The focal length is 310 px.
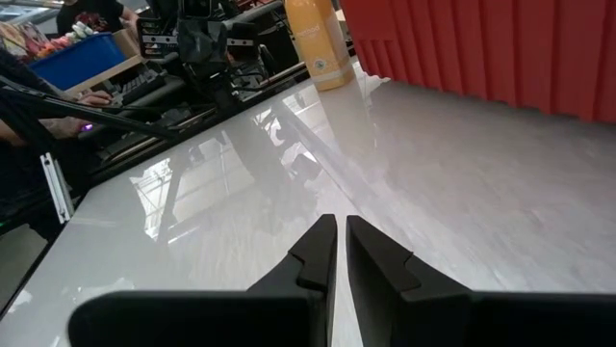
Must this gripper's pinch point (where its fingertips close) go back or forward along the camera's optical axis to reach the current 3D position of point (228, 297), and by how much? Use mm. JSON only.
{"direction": "back", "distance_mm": 74}

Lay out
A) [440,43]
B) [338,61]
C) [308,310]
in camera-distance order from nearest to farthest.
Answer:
[308,310] → [440,43] → [338,61]

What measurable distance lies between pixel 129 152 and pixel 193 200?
42.0cm

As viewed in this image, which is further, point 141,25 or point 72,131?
point 72,131

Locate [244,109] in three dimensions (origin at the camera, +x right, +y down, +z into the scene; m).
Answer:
(-0.153, -0.155, 0.739)

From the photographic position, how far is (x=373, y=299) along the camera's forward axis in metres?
0.073

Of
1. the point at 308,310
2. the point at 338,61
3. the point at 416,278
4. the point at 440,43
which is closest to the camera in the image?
the point at 308,310

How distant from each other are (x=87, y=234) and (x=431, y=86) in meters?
0.605

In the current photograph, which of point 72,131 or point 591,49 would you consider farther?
point 72,131

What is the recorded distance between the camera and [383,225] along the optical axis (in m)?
0.279

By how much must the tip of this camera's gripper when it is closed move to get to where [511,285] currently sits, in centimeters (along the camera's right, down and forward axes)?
(11.5, 5.0, 8.3)

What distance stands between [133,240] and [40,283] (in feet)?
0.513

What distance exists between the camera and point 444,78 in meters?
0.398

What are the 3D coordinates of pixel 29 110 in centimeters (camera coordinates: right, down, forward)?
(-56.5, -13.0, 62.2)

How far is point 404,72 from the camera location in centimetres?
45.6

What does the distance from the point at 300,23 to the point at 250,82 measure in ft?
0.932

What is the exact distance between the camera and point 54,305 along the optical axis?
0.399m

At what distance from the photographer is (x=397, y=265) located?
0.227 feet

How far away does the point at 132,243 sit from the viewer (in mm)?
451

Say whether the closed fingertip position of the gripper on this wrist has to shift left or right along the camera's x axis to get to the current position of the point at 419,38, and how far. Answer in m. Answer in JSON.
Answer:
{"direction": "right", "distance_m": 0.132}

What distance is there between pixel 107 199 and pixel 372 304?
0.708 m

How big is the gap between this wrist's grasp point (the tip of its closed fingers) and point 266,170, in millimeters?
362

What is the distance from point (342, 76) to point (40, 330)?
22.70 inches

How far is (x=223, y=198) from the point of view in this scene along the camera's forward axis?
449 mm

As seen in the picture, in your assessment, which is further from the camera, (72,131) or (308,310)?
(72,131)

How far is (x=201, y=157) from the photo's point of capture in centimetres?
60.9

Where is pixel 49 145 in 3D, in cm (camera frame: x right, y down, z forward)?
(-54.3, -6.2, 64.5)
